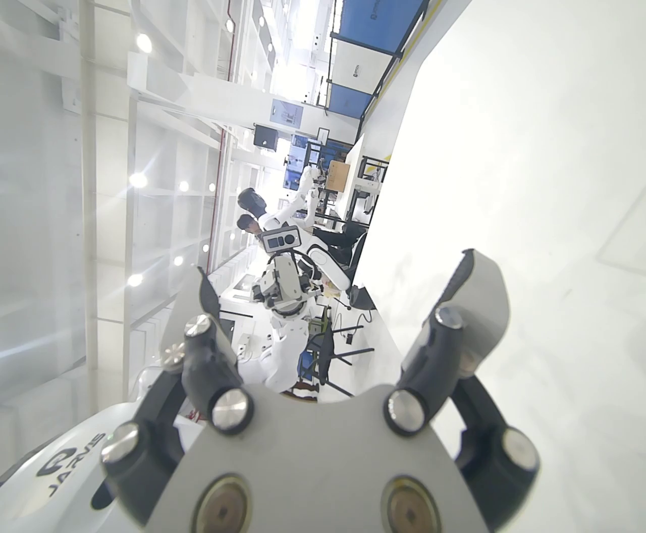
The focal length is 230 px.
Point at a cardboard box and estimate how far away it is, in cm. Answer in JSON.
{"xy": [337, 174], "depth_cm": 182.8}
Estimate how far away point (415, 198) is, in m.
0.44
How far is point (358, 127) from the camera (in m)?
4.91
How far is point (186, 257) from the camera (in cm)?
477.4
